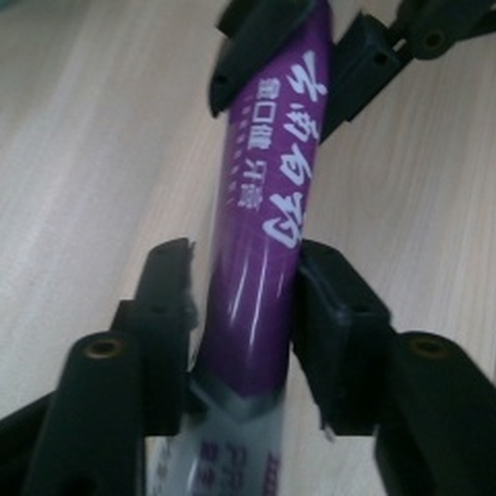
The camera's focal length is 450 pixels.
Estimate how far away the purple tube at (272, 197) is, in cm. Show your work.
Physical span ≈ 1.9 cm
Edge pixels: (220, 190), (304, 202)
Span in pixels = √((304 − 220)² + (202 − 190)²) = 85 px
Depth = focal length × physical span ÷ span in pixels = 450 × 1.9 ÷ 85 = 10.1 cm
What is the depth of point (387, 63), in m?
0.11
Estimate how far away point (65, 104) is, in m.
0.18
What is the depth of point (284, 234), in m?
0.09
